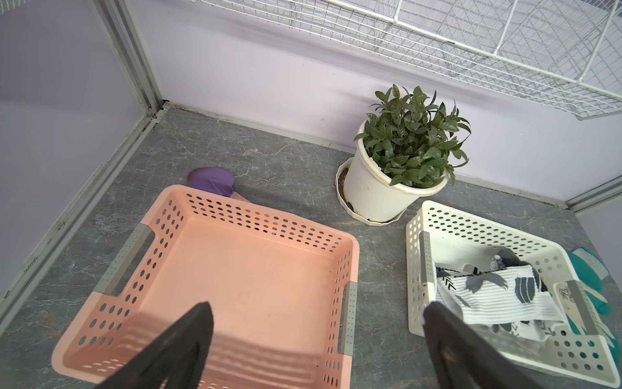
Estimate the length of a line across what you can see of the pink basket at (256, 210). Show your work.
Actual size ≈ 30.7 cm
Edges: (98, 281), (356, 297)
Size in the image = √((356 − 98)² + (297 − 281)²) = 258 px
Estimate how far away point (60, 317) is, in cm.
28.6
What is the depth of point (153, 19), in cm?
40.3
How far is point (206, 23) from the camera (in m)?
0.40
